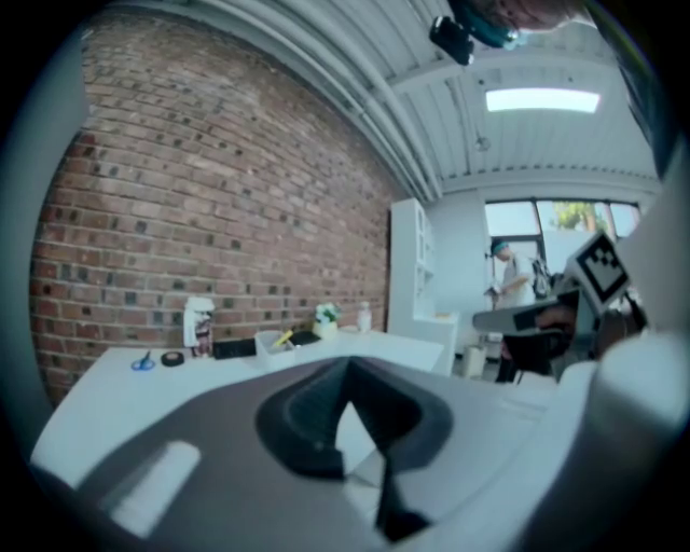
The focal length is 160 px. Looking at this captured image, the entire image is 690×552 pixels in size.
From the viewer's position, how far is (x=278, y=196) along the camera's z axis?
703 mm

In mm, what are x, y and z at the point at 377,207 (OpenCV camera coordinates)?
(300, -652, 1443)

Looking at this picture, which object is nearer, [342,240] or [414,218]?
[342,240]

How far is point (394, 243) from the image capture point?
1509 millimetres

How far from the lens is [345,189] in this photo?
42.66 inches

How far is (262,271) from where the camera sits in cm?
65.8

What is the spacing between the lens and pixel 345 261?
1.088 m

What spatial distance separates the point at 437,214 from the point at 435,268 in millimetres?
936

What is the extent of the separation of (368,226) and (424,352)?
1024 millimetres

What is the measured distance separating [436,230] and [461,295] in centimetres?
108.9

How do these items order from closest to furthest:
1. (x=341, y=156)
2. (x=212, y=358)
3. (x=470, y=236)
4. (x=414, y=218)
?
(x=212, y=358) → (x=341, y=156) → (x=414, y=218) → (x=470, y=236)

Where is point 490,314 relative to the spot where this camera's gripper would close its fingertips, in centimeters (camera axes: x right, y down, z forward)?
(16.8, -0.8, 4.8)

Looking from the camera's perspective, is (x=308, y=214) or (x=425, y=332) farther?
(x=425, y=332)

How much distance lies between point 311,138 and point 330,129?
268 millimetres

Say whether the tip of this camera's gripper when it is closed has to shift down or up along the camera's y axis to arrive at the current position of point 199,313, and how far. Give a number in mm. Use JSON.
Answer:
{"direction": "down", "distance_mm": 51}

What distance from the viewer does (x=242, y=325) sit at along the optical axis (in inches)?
23.01

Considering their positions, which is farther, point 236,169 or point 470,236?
point 470,236

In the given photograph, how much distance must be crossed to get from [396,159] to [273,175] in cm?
153.7

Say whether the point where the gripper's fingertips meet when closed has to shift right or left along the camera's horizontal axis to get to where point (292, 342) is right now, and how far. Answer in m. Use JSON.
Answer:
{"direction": "left", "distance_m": 0.219}

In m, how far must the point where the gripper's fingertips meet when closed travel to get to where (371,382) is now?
0.030

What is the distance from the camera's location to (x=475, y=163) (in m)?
1.717

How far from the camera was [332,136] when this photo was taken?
96.8 centimetres

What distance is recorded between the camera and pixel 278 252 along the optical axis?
71.8 centimetres

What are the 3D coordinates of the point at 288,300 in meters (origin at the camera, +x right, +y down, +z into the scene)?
(-0.277, 0.113, 0.756)

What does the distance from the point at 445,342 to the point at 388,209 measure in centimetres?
138.0

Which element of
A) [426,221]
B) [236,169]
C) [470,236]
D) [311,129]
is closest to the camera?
[236,169]

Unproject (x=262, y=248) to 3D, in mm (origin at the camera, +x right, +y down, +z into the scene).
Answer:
(-361, -123, 656)
